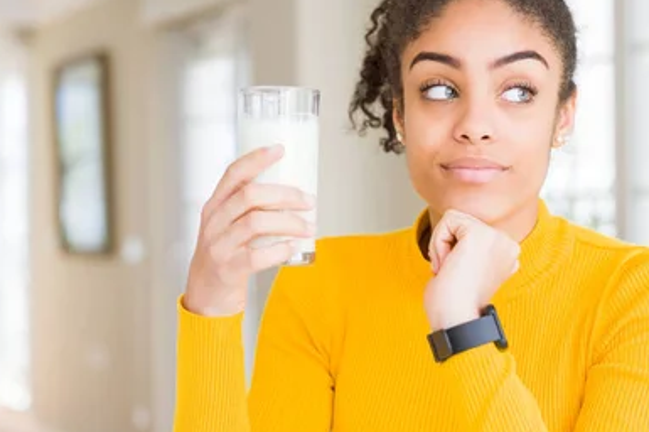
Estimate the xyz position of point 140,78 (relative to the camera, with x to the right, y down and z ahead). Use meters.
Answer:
(-0.98, -0.73, 6.14)

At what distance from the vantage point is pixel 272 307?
4.56 feet

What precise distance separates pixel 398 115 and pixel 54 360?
6236 millimetres

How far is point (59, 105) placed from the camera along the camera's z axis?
7.08 meters

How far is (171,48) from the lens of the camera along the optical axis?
5.97 meters

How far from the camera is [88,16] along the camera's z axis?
268 inches

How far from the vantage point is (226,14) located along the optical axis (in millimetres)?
5513

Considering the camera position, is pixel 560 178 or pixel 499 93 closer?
pixel 499 93

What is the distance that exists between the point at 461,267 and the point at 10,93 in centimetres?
763

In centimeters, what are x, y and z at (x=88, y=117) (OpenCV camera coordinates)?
(-137, -57, 670)

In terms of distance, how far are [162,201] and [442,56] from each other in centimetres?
487

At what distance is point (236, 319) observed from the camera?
3.68 ft

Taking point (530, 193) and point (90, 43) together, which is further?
point (90, 43)

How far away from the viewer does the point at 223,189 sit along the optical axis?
3.51ft

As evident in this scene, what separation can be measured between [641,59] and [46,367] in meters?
5.11

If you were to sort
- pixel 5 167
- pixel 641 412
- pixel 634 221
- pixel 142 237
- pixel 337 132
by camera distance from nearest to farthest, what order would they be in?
pixel 641 412
pixel 634 221
pixel 337 132
pixel 142 237
pixel 5 167

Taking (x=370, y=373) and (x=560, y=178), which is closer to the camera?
(x=370, y=373)

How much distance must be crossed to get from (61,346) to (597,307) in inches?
247

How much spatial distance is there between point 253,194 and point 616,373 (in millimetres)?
392

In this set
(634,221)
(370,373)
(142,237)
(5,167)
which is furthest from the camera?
(5,167)

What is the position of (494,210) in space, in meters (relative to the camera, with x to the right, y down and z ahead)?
(0.18, -0.01, 1.18)

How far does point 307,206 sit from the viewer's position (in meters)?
1.08

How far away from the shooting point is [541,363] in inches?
47.3
